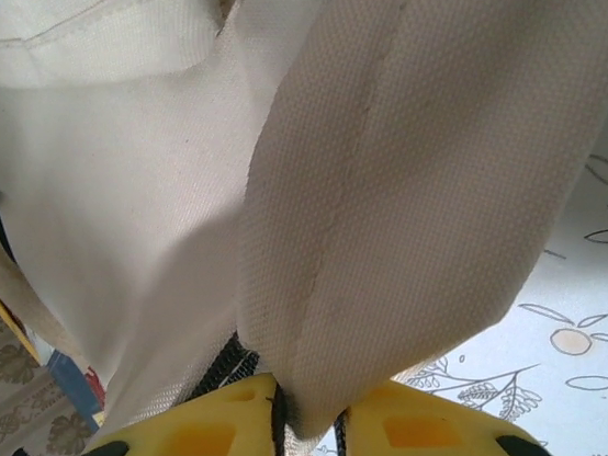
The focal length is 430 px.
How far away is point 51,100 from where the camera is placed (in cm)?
17.9

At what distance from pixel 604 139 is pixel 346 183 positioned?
0.05m

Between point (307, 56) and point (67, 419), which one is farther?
point (67, 419)

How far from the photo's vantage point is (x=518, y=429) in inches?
2.50

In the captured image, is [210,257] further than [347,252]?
Yes

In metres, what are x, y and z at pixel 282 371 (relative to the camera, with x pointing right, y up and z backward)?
(-0.004, -0.028, -0.084)

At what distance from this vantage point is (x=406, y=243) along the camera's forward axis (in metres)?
0.07

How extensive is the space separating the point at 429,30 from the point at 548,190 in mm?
31

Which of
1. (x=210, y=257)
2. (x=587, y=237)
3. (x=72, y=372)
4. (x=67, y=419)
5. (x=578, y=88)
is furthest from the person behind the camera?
(x=67, y=419)

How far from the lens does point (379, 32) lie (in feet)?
0.22

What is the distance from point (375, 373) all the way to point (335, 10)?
62mm

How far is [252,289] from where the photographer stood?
81 millimetres

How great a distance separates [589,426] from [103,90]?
0.18 meters

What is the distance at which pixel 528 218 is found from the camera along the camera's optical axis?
6.7cm

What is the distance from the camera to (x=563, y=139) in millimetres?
64

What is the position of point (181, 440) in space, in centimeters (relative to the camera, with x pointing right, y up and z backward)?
(-1.9, -3.4, -6.7)

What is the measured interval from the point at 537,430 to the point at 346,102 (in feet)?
0.36

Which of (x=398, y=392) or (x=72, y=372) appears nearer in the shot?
(x=398, y=392)

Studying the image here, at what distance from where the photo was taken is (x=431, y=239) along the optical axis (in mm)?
72

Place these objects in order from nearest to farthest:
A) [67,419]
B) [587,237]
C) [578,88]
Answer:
[578,88] → [587,237] → [67,419]

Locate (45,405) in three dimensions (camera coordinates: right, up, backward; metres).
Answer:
(-0.412, -0.283, -0.678)

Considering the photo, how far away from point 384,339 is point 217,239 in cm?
8.5

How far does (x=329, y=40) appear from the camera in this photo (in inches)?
2.71
